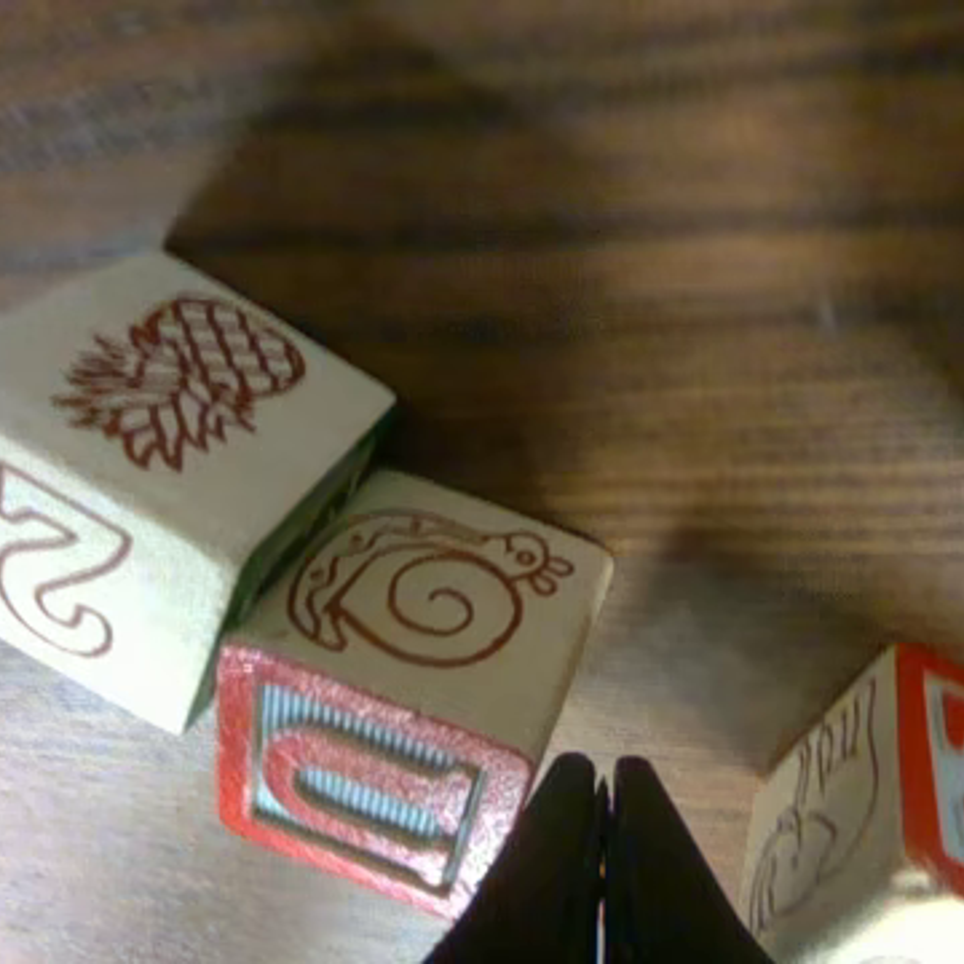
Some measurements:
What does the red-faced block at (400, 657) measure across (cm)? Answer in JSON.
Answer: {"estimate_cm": 2.9}
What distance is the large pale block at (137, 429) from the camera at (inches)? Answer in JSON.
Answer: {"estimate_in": 3.0}
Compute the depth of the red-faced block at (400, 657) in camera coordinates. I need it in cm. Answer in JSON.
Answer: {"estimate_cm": 8.0}
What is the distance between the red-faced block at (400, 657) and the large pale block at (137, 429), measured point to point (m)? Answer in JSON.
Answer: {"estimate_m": 0.031}
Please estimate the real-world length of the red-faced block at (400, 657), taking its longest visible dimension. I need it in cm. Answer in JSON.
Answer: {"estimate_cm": 4.1}
